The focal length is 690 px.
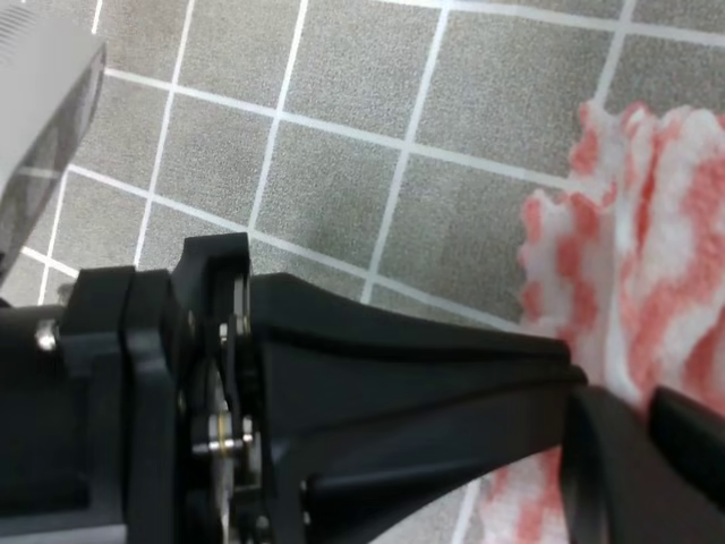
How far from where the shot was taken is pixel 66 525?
0.102 m

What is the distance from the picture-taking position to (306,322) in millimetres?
132

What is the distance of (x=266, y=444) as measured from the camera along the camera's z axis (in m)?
0.113

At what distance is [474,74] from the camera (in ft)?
0.608

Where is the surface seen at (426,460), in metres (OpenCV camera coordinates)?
(0.014, 0.031, 0.126)

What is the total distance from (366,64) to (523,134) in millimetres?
54

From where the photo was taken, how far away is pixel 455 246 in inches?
7.42

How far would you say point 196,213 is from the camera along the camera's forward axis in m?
0.240

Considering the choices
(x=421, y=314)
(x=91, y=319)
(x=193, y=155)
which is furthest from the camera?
(x=193, y=155)

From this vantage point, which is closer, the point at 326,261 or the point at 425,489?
the point at 425,489

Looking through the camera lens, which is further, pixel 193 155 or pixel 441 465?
pixel 193 155

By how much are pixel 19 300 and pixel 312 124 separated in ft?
0.524

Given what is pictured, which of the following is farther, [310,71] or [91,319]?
[310,71]

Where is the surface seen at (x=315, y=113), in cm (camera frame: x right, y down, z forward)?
(-1.1, -5.5, 21.3)

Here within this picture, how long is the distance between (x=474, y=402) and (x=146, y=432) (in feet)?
0.188

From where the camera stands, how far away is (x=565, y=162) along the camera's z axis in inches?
6.84

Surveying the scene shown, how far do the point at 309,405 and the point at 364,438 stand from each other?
0.011 metres

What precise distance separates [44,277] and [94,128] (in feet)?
0.213

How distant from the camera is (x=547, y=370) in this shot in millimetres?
135

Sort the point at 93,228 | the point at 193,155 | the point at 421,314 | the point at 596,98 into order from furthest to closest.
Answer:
1. the point at 93,228
2. the point at 193,155
3. the point at 421,314
4. the point at 596,98

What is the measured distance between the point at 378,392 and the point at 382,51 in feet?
0.386

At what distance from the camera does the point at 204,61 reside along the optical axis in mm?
236

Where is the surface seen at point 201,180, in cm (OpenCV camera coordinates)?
(-5.1, -3.8, 23.8)
